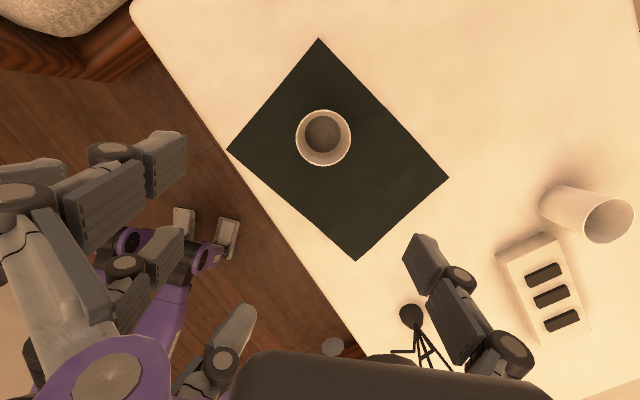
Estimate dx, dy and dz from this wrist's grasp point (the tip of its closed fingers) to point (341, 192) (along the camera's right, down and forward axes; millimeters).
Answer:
(46, -27, 302)

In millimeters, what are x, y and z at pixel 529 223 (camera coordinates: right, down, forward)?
(367, 41, 473)

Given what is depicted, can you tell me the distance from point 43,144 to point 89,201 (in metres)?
1.586

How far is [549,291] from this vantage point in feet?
1.538

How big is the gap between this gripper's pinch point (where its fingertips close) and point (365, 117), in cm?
31.0

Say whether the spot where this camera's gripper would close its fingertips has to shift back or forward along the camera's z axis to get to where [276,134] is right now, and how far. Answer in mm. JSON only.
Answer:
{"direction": "forward", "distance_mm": 274}

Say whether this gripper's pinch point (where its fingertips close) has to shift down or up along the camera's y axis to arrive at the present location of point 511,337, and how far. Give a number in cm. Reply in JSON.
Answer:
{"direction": "down", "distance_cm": 3.7}

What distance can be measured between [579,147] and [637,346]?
0.466 meters

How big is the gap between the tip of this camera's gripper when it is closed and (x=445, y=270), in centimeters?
7.7

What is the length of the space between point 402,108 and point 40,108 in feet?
4.871

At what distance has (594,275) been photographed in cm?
50.3

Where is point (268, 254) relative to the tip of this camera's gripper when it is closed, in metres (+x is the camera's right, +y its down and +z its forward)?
(-0.242, 0.252, 1.165)

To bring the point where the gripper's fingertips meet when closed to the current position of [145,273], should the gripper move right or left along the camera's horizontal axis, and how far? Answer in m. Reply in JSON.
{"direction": "left", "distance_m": 0.067}

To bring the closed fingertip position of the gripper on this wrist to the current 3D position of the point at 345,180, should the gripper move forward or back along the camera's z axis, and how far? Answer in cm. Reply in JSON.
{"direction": "forward", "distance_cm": 29.6}

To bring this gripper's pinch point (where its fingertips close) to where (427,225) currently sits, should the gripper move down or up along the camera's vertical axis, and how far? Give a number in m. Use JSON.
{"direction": "down", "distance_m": 0.031}

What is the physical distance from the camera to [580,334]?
0.501 meters

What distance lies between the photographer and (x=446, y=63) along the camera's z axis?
397mm

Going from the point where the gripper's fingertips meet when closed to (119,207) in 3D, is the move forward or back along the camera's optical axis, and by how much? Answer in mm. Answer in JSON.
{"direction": "back", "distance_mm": 66}

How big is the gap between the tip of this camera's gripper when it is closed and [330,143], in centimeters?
28.9

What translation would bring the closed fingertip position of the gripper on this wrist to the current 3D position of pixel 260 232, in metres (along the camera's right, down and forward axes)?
(-0.274, 0.141, 1.130)
